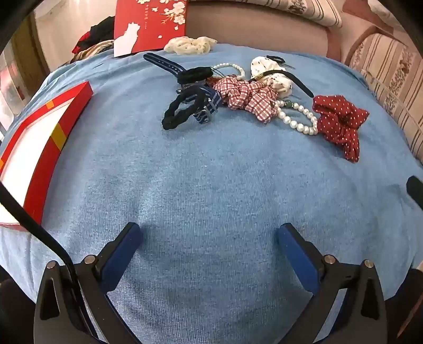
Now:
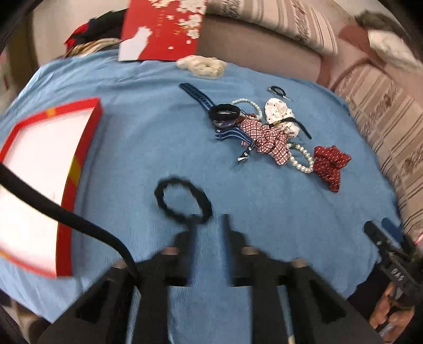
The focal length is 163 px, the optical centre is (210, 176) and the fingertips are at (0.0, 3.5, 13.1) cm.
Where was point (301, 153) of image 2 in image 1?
[301, 113]
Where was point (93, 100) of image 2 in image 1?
[80, 86]
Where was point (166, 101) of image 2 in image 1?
[140, 78]
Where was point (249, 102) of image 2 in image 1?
[231, 66]
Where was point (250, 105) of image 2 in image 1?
[232, 69]
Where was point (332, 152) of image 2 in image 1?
[338, 102]
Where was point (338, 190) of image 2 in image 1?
[357, 159]
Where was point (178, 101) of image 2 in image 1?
[152, 76]
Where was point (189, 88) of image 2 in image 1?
[156, 59]
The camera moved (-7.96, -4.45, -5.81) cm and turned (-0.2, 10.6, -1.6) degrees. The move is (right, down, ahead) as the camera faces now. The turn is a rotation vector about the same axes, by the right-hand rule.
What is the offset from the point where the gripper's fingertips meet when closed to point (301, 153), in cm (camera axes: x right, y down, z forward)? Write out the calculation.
In image 1: (301, 113)
Lens distortion: noticeable, but triangulation still works here
Corrected for the turn = (301, 113) rotated by (0.2, -10.6, 1.6) degrees = (266, 119)
Disparity in x = 266 − 301 = -35 px
Pixels from centre = 266 − 210 = 56 px
Depth = (focal length × move right − pixels from centre × move ahead) ÷ disparity = (163 × (-7.96) − 56 × (-5.81)) ÷ (-35) = (-1297.48 − (-325.36)) ÷ (-35) = -972.12 ÷ (-35) = 27.8 cm
Right of the camera ≈ 17.6 cm
Down from the camera ≈ -4.5 cm
Offset = (right, down, depth) − fingertips = (17.6, -4.5, 27.8) − (0.0, 3.5, 13.1) = (17.6, -8.0, 14.7) cm
Is that point where the fingertips would close? no
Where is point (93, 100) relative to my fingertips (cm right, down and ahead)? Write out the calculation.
In image 1: (80, 86)
Lens distortion: too large to triangulate
Depth by eye ≈ 19.9 cm
Right of the camera ≈ -19.6 cm
Down from the camera ≈ -12.9 cm
Offset = (right, down, depth) − fingertips = (-19.6, -12.9, 19.9) − (0.0, 3.5, 13.1) = (-19.6, -16.4, 6.8) cm
Is that point where the fingertips would close? no
